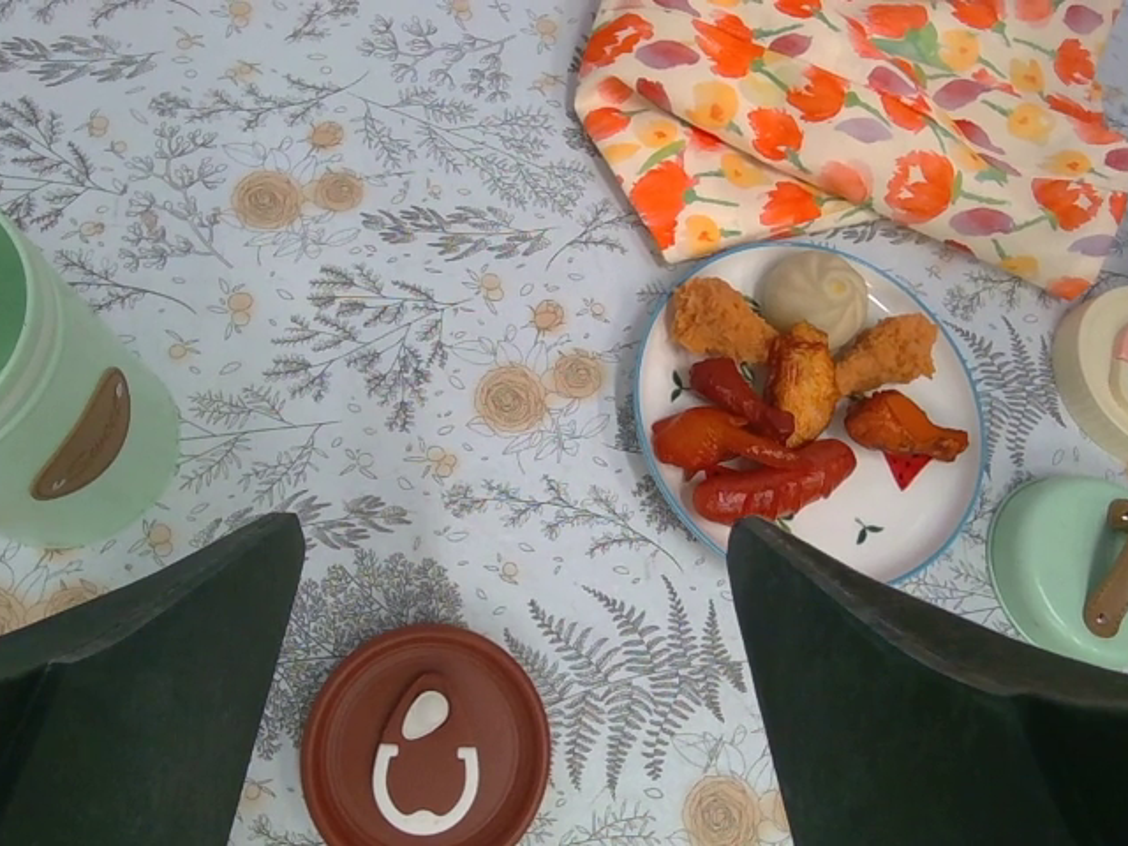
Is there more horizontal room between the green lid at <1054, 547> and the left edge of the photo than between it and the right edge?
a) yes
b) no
a
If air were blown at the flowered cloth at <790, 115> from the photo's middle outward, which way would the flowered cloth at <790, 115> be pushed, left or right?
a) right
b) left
a
